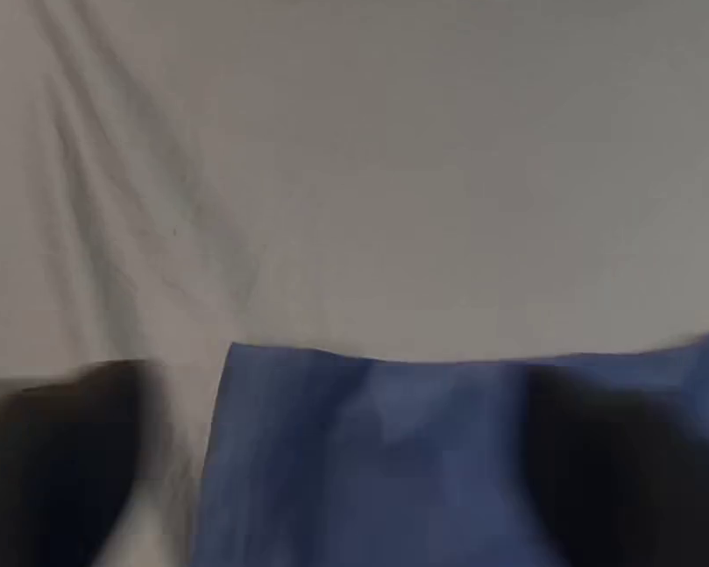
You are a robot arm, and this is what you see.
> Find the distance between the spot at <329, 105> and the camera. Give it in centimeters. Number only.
23.8
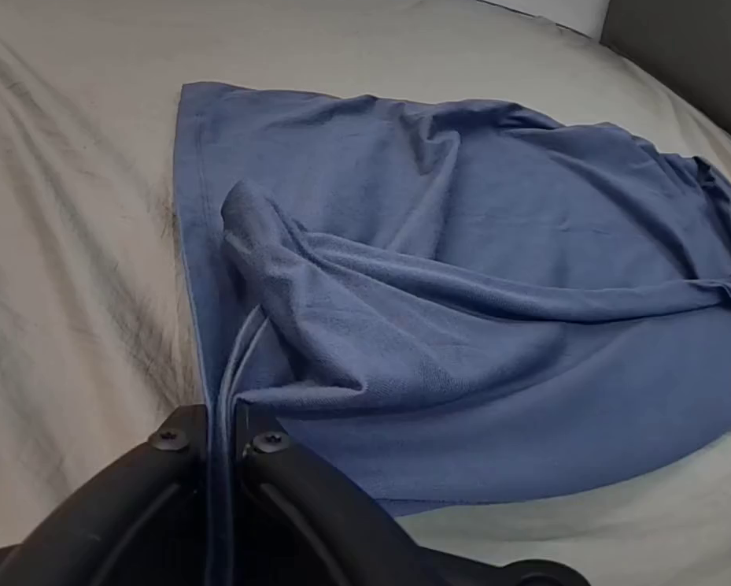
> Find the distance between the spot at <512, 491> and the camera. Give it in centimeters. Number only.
18.5
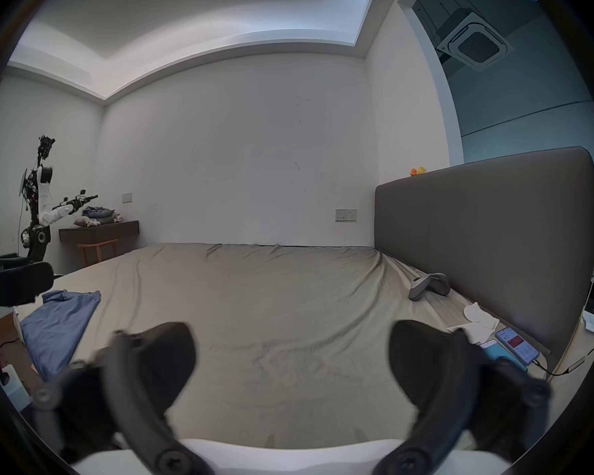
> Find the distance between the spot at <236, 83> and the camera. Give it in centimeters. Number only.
130.8
